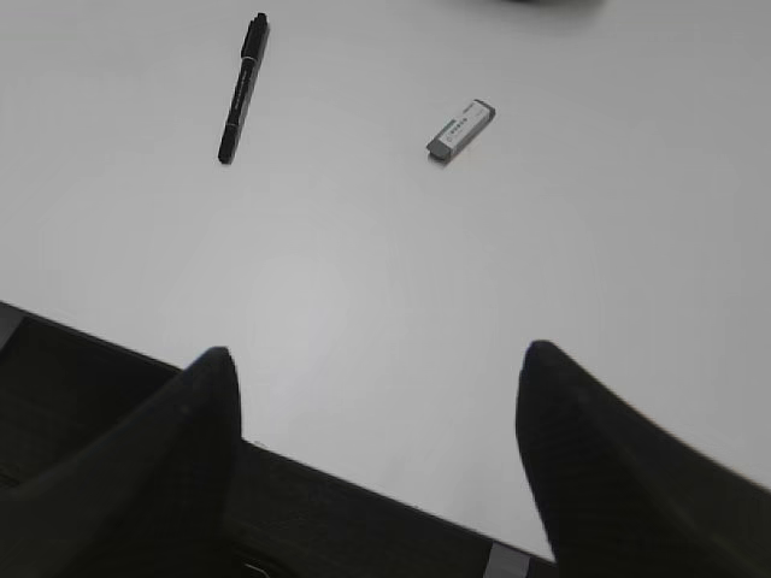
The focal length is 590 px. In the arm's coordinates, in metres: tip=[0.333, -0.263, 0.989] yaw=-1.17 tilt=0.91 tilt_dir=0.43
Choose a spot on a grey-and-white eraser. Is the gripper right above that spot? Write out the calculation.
Grey-and-white eraser: at (475, 117)
Spot straight below the gripper: (391, 503)
Gap right in the image: about 0.063 m
Gap up in the image: about 0.247 m
Image right, in the arm's axes = (cos(yaw), sin(yaw)) = (cos(-1.17), sin(-1.17)) = (0.390, -0.921)
Image up, in the arm's axes = (-sin(yaw), cos(yaw)) = (0.921, 0.390)
Move = gap right * image right + gap up * image up = 0.063 * (0.390, -0.921) + 0.247 * (0.921, 0.390) = (0.252, 0.038) m
Goal = tip + move = (0.333, -0.263) + (0.252, 0.038) = (0.585, -0.225) m
Distance to move = sqrt(0.252^2 + 0.038^2) = 0.255 m
Lined up (within 0.02 m)? 0.255 >= 0.02, so no
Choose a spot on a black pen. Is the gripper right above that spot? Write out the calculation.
Black pen: at (258, 27)
Spot straight below the gripper: (391, 503)
Gap right in the image: about -0.092 m
Gap up in the image: about 0.336 m
Image right, in the arm's axes = (cos(yaw), sin(yaw)) = (cos(-1.17), sin(-1.17)) = (0.390, -0.921)
Image up, in the arm's axes = (-sin(yaw), cos(yaw)) = (0.921, 0.390)
Move = gap right * image right + gap up * image up = -0.092 * (0.390, -0.921) + 0.336 * (0.921, 0.390) = (0.274, 0.216) m
Goal = tip + move = (0.333, -0.263) + (0.274, 0.216) = (0.607, -0.047) m
Distance to move = sqrt(0.274^2 + 0.216^2) = 0.349 m
Lined up (within 0.02 m)? 0.349 >= 0.02, so no
